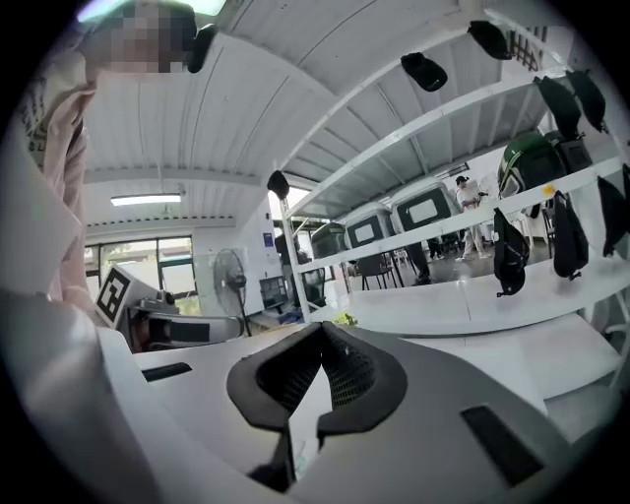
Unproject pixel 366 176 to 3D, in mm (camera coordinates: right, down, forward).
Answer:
(269, -454, 826)

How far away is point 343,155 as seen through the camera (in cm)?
114.9

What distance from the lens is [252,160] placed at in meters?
2.092

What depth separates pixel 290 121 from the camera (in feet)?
5.157

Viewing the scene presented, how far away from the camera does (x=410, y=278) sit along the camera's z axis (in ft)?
8.901

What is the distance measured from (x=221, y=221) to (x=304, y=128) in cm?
324.4

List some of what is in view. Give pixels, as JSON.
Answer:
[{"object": "pack", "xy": [298, 438]}]

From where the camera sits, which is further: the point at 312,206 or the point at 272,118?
the point at 272,118

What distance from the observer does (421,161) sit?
70.8 cm

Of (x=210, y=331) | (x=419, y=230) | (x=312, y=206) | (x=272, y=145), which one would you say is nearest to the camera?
(x=210, y=331)

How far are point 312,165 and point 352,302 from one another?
1198 mm

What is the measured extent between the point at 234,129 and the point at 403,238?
227.0 centimetres

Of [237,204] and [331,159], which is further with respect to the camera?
[237,204]

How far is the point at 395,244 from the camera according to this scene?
0.571m

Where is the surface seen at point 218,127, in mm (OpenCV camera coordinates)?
(-1290, -1539, 1291)

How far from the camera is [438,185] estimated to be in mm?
528

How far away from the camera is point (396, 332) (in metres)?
0.561

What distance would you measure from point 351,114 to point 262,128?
1489 millimetres
